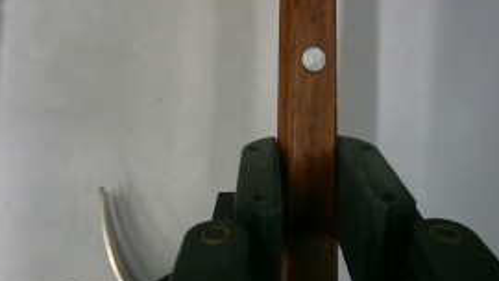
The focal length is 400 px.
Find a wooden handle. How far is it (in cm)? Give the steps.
Pixel: (307, 8)
Edges: (278, 113), (335, 113)
Span in the image = 335 - 278 = 57 px
True span ≈ 1.2 cm
Distance from the camera = focal length · true span / span in the image = 400 · 1.2 / 57 = 8.4 cm
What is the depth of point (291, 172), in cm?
8.8
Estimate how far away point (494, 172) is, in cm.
14.8
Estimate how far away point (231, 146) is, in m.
0.159
